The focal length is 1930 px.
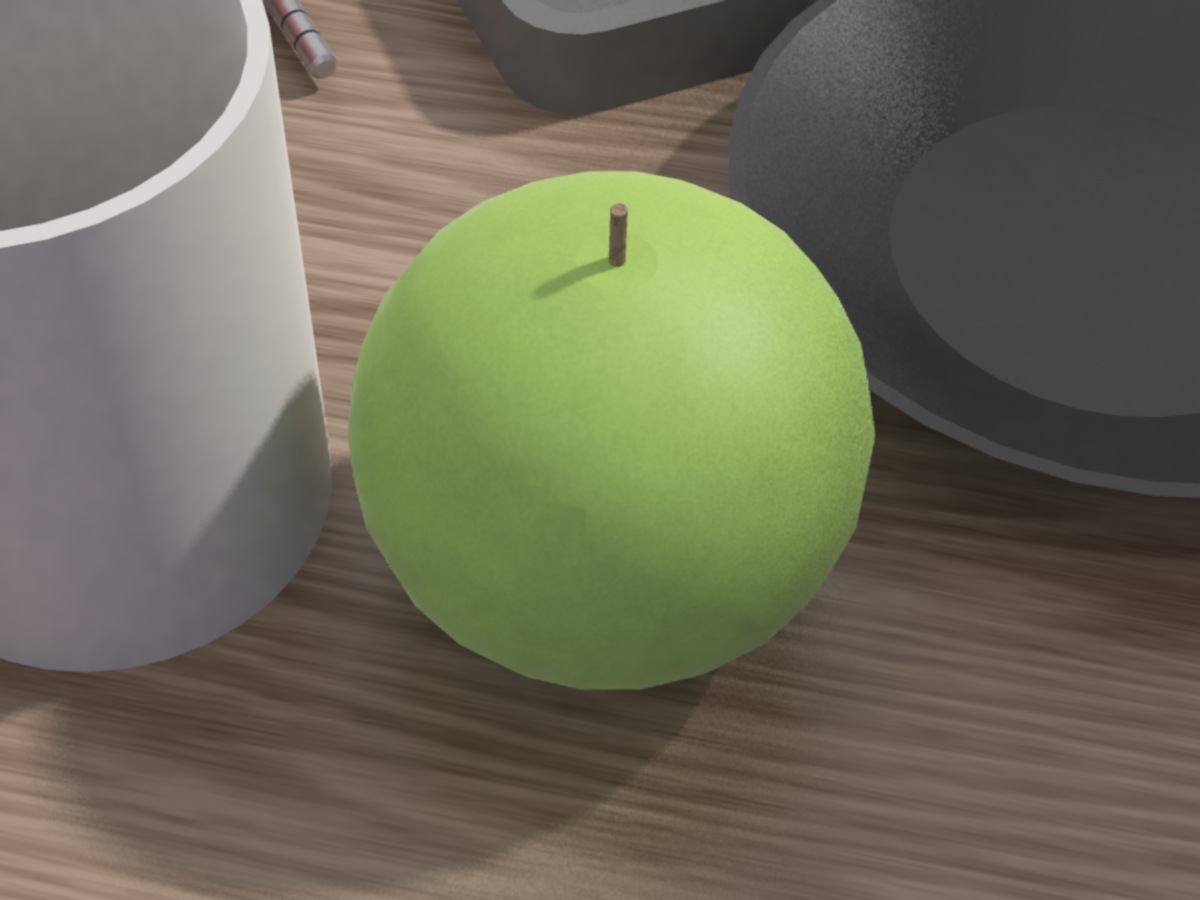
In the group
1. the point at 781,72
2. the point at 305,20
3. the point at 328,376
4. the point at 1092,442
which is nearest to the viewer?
the point at 1092,442

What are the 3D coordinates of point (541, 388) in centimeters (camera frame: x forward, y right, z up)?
(26.8, -0.8, 0.9)

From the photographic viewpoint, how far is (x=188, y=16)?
0.298 m

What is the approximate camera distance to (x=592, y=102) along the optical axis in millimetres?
409

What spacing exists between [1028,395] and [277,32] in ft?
0.606

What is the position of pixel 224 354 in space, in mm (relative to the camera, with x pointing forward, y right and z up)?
(282, -55, 14)

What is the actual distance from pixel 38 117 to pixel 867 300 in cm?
15.3

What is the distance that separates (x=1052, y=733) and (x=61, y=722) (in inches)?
6.40

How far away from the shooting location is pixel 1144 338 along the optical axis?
0.368 meters

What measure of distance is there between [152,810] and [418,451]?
7.8 cm

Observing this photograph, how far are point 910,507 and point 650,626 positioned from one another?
3.38 inches

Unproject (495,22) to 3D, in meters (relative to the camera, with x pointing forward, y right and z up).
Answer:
(0.410, -0.022, 0.091)

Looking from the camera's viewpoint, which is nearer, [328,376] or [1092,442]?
[1092,442]

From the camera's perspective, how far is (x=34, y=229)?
24.7 cm

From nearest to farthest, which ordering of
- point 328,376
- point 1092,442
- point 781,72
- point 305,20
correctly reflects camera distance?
1. point 1092,442
2. point 328,376
3. point 781,72
4. point 305,20

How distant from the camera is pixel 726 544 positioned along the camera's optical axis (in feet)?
0.894

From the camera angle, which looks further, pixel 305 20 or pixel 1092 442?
pixel 305 20

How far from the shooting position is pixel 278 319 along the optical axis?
0.293m

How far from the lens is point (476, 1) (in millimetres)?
419

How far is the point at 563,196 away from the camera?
0.289 m

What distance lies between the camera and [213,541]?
30.7 centimetres

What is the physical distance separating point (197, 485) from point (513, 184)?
12.6 centimetres
